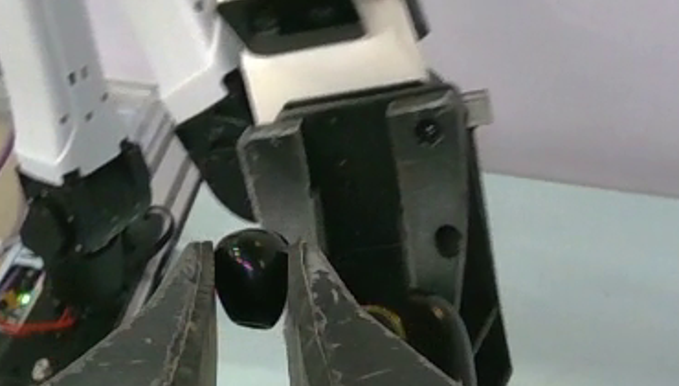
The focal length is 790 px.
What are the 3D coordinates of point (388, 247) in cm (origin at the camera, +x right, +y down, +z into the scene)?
(1.5, 1.7, 25.8)

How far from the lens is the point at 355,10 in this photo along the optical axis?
0.238 m

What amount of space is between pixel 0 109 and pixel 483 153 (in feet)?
1.715

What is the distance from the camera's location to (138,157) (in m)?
0.549

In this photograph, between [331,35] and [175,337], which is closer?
[175,337]

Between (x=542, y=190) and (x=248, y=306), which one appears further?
(x=542, y=190)

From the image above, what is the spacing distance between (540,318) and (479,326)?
0.416 m

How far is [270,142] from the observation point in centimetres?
24.5

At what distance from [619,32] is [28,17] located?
21.72 inches

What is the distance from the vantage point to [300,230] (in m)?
0.248

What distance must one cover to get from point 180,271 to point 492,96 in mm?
738

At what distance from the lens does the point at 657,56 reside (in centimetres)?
77.8

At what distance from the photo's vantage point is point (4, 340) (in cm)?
57.8

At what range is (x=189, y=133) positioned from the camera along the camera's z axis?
0.381m

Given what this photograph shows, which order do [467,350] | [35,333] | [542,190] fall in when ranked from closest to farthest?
[467,350] → [35,333] → [542,190]

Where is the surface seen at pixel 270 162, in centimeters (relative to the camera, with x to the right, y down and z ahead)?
(-2.2, -1.0, 24.6)

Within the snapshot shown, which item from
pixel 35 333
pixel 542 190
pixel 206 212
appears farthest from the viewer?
pixel 542 190

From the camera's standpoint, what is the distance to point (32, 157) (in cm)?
50.1

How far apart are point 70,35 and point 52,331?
237 mm

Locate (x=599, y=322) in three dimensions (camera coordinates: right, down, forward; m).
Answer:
(0.206, 0.103, 0.660)

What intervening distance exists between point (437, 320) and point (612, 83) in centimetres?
65.2

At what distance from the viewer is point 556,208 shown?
2.515ft

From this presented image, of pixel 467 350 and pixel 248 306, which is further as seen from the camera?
pixel 467 350
